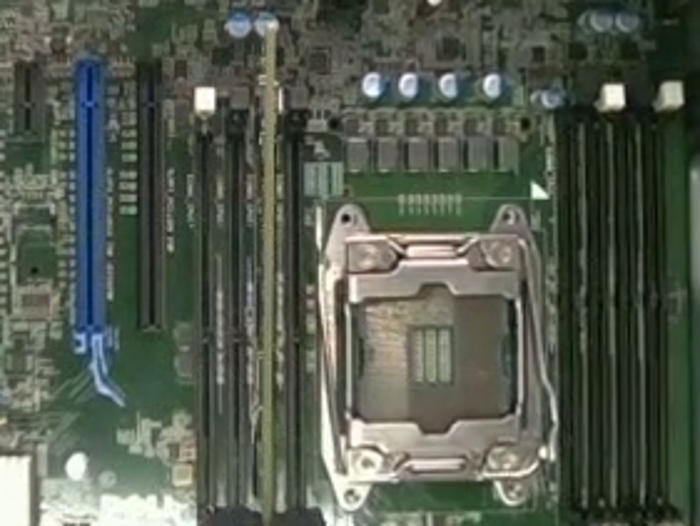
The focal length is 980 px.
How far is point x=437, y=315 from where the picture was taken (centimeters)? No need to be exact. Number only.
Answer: 34
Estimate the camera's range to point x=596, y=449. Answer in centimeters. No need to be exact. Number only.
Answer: 36
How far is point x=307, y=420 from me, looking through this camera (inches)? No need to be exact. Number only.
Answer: 13
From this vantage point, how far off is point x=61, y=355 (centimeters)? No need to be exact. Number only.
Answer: 33
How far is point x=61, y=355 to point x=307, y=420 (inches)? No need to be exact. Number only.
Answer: 3
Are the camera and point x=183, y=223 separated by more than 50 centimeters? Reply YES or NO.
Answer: NO.
